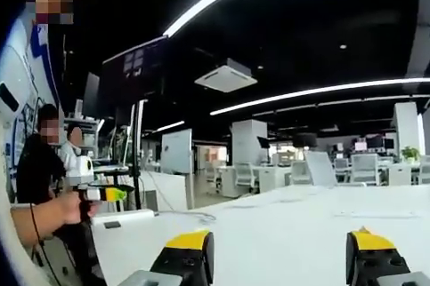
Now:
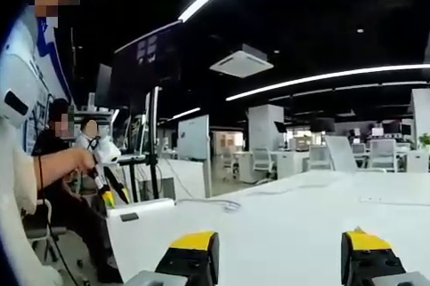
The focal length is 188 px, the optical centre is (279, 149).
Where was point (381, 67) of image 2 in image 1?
[364, 83]
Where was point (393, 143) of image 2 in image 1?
[375, 157]
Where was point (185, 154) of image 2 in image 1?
[168, 168]
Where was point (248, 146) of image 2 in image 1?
[232, 160]
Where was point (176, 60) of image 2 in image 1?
[161, 75]
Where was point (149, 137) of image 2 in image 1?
[132, 148]
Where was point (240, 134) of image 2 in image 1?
[224, 149]
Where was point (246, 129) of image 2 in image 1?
[229, 143]
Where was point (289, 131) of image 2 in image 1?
[273, 146]
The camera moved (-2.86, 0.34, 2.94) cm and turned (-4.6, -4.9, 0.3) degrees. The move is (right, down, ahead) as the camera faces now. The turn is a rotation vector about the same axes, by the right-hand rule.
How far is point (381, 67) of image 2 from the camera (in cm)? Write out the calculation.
In image 1: (364, 83)
Lens distortion: too large to triangulate
Estimated depth ≈ 336.3 cm
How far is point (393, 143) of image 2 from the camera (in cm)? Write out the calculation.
In image 1: (375, 157)
Lens distortion: too large to triangulate
Estimated depth ≈ 263.8 cm
